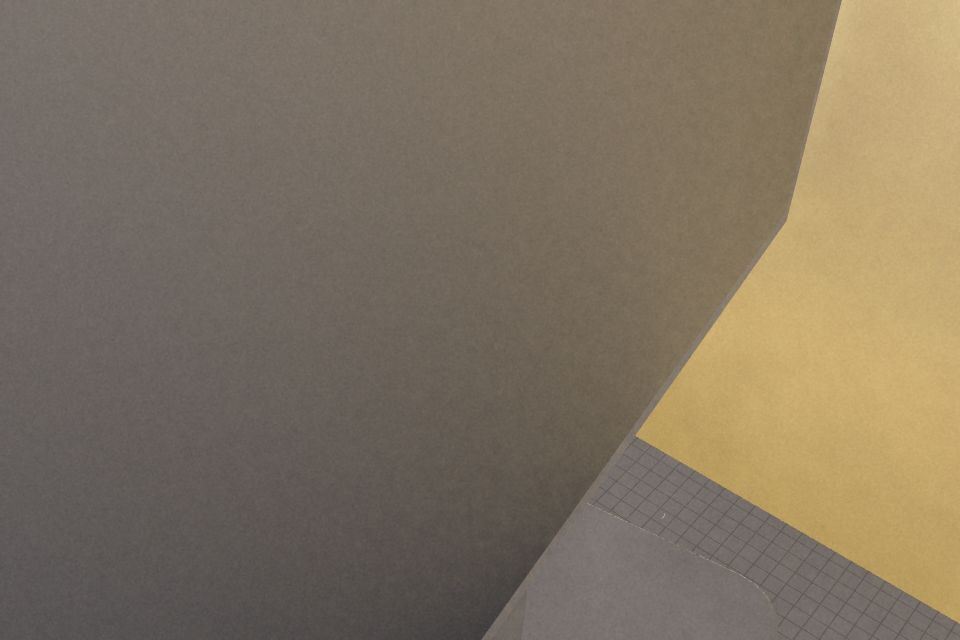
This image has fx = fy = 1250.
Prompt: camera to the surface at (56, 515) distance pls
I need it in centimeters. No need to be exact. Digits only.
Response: 20

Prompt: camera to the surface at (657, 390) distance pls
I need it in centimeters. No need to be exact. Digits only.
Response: 53

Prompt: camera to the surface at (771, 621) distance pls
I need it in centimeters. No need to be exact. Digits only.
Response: 53

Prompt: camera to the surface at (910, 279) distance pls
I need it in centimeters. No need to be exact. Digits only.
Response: 63

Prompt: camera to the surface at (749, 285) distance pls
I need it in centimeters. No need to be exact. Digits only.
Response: 70

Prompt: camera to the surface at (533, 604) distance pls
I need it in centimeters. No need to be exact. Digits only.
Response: 54

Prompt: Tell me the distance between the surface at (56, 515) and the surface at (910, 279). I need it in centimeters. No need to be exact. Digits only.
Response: 52

